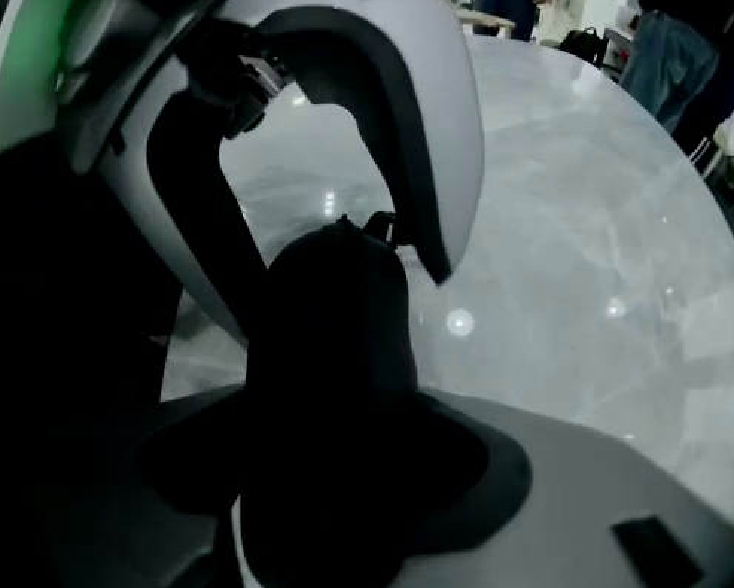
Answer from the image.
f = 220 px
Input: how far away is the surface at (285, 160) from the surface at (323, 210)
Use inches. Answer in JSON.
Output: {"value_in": 3.3}
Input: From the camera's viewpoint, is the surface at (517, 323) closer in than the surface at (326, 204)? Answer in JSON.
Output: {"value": true}
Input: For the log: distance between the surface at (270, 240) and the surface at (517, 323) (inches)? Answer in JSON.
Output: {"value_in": 6.6}
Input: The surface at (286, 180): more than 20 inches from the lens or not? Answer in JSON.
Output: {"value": false}
